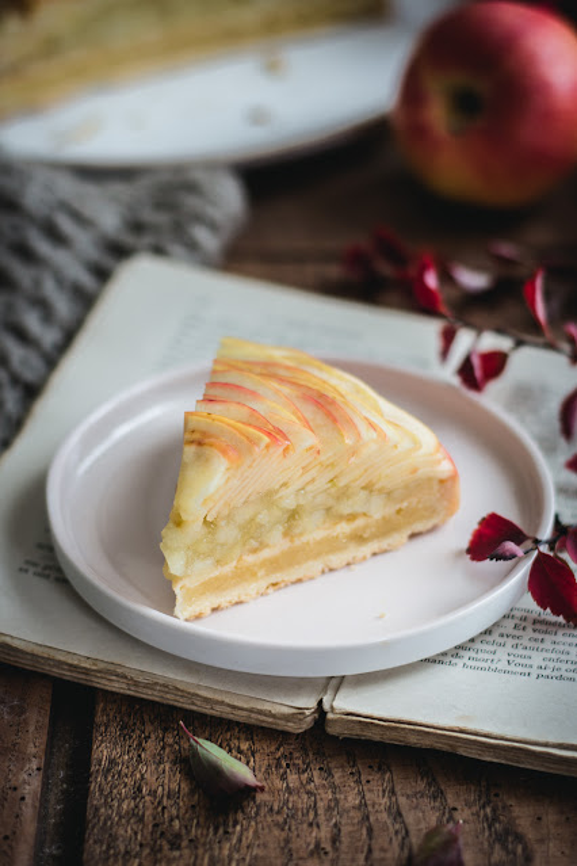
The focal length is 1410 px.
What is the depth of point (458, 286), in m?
0.58
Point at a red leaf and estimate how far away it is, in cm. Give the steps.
Position in the image: (537, 300)
Edges: (535, 271), (550, 342)
Apparent size = √((550 - 535)² + (342 - 271)²) = 73 px
Physical size ≈ 2.5 cm
Depth = focal length × physical size / apparent size = 1410 × 2.5 / 73 = 48.3 cm
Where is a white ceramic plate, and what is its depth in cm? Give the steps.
Position in the image: (312, 611)
Edges: (52, 526), (543, 534)
Apparent size = √((543 - 52)² + (534 - 526)²) = 491 px
Physical size ≈ 15.4 cm
Depth = focal length × physical size / apparent size = 1410 × 15.4 / 491 = 44.2 cm
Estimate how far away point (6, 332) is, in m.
0.54
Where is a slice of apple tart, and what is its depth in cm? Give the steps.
Position in the image: (294, 479)
Edges: (164, 533), (424, 424)
Apparent size = √((424 - 164)² + (533 - 424)²) = 282 px
Physical size ≈ 8.8 cm
Depth = focal length × physical size / apparent size = 1410 × 8.8 / 282 = 44.0 cm
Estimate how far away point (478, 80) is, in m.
0.60
